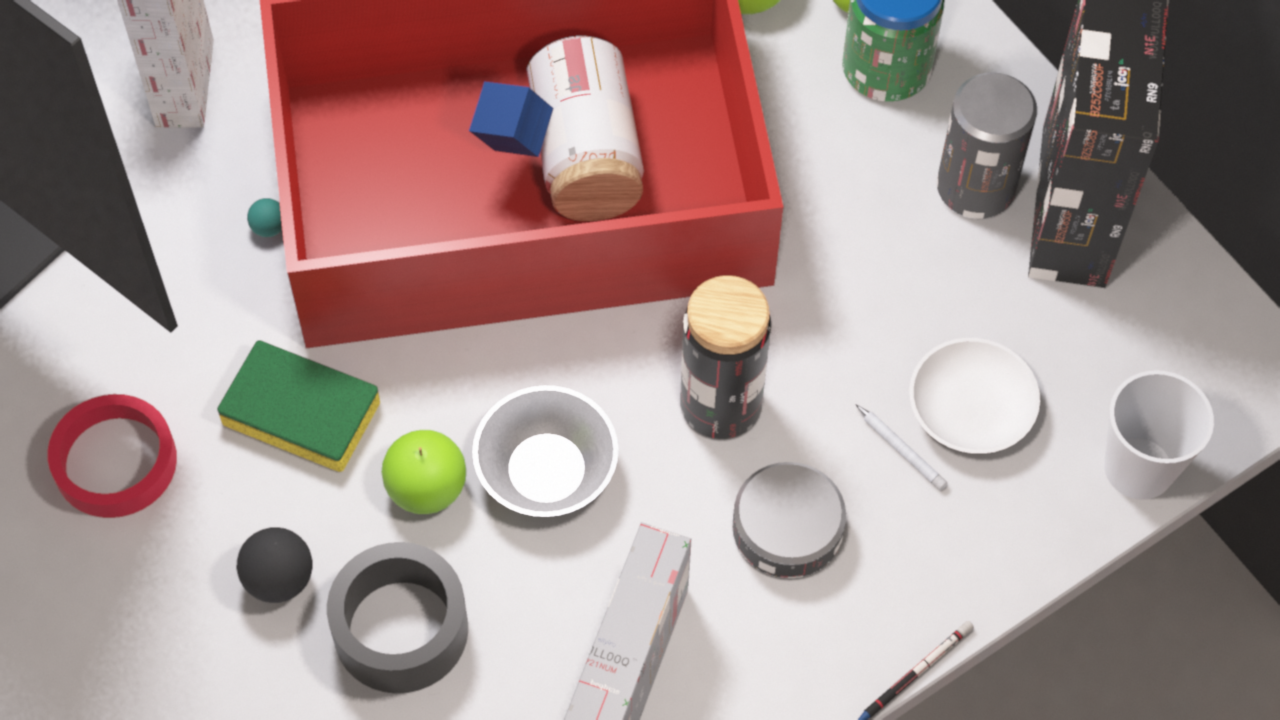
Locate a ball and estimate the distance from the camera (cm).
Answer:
[265,217], 191.0 cm

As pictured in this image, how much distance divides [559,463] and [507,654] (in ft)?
0.526

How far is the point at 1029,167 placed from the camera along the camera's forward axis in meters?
1.973

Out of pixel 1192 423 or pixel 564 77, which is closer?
pixel 1192 423

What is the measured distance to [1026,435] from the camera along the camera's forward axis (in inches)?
73.03

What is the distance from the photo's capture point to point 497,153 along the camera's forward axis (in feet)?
6.472

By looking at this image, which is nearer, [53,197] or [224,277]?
[53,197]

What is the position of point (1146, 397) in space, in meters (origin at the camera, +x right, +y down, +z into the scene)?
(0.386, 0.029, 1.805)

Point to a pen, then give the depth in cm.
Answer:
[916, 671], 175.3 cm

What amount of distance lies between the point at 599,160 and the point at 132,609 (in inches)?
19.74

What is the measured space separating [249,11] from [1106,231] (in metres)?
0.755

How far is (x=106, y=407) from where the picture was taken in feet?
6.029

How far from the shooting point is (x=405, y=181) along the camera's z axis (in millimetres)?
1959

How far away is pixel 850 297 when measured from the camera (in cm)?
191.3

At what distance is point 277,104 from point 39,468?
1.108 ft

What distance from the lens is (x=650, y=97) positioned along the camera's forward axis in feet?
6.564

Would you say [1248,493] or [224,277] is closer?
[224,277]

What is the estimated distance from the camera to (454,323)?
1.889 metres

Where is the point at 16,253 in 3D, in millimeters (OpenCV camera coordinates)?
(-504, -86, 1915)
